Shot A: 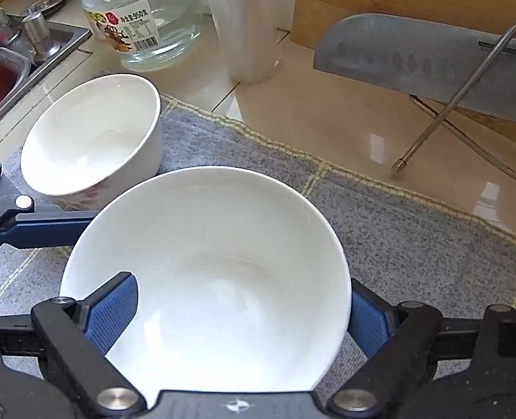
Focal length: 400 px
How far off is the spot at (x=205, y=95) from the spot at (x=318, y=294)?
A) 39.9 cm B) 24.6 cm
B
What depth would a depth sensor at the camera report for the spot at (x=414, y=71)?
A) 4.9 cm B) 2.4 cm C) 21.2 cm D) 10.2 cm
C
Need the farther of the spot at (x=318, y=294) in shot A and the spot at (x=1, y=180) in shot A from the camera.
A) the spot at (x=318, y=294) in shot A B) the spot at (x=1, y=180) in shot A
B
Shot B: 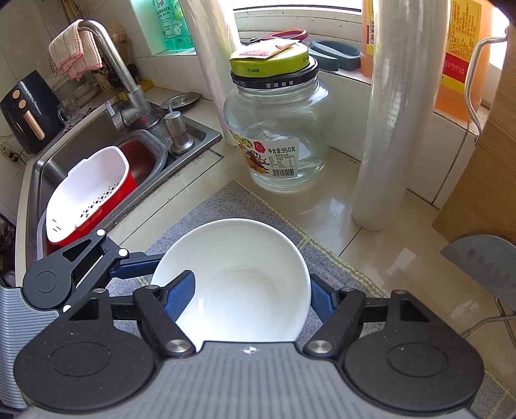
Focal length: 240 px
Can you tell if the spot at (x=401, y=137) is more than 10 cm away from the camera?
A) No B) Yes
B
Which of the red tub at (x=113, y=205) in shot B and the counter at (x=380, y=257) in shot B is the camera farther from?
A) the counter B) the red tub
B
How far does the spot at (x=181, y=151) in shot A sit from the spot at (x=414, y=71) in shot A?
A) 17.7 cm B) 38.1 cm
A
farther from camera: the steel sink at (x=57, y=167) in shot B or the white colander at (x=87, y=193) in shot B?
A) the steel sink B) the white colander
A
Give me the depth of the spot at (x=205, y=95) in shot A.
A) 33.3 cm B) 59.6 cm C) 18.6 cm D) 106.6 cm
A
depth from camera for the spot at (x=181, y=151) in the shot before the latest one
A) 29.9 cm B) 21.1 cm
A
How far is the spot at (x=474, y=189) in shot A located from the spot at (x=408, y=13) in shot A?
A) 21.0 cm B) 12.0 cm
B
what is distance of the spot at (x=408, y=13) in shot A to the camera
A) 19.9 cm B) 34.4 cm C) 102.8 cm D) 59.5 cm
A
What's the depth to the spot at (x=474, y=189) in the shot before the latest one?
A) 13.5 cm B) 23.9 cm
B
